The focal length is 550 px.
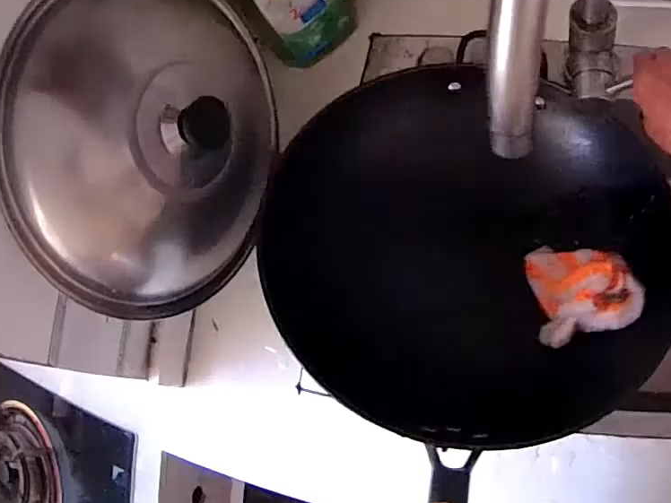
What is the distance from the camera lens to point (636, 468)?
411mm

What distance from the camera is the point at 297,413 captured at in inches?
21.49

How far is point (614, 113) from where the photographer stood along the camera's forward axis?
44.7 cm

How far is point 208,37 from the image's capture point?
1.678 ft

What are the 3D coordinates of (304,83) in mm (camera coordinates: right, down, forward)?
(-40, -188, 609)

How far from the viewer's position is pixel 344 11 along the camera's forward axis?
589 millimetres

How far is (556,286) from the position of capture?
1.595 feet

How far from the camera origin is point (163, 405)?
0.61 meters

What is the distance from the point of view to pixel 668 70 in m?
0.34

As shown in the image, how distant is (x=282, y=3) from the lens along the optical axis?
52.8cm

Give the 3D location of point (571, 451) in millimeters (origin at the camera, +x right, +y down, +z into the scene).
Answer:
(196, 185, 436)
